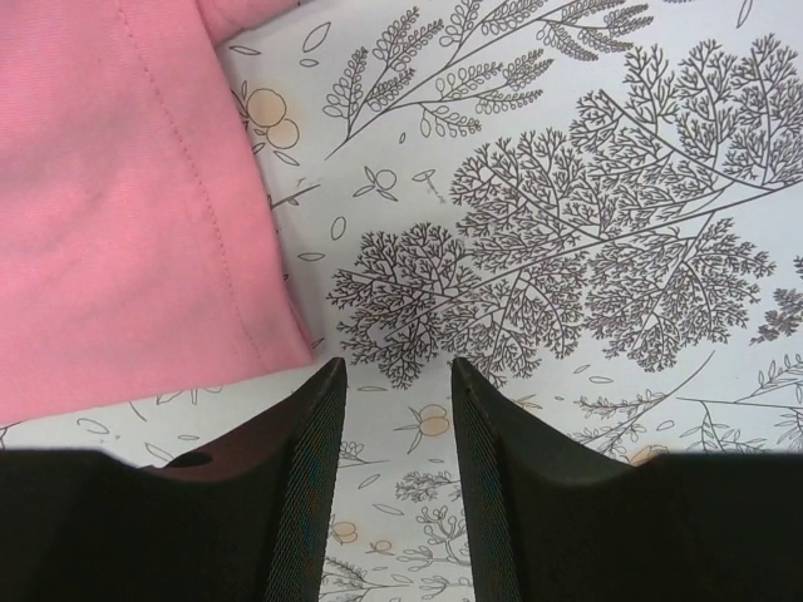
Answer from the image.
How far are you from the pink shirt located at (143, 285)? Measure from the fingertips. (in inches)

Distance is 3.2 in.

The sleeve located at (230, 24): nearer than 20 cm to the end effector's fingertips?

yes

